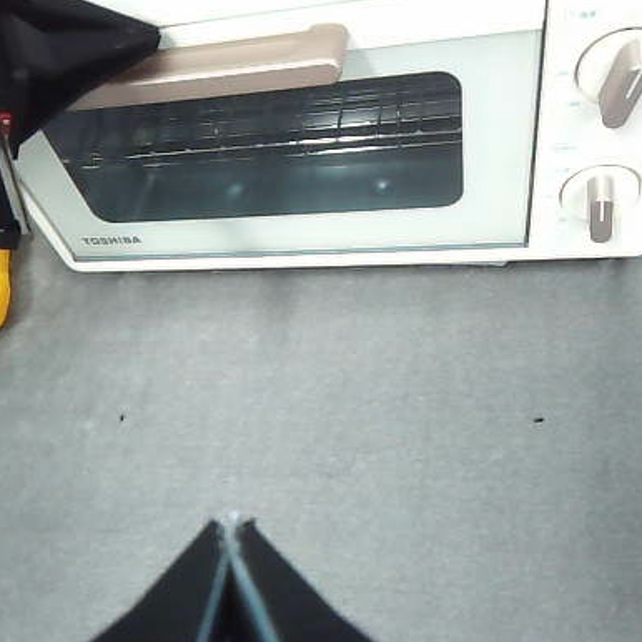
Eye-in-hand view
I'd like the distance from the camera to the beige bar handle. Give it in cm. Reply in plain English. 31.8 cm from the camera.
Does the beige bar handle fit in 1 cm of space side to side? nope
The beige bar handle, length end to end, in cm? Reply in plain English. Around 10.7 cm, longest side.
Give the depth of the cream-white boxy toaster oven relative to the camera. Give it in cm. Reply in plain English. Roughly 37.0 cm.
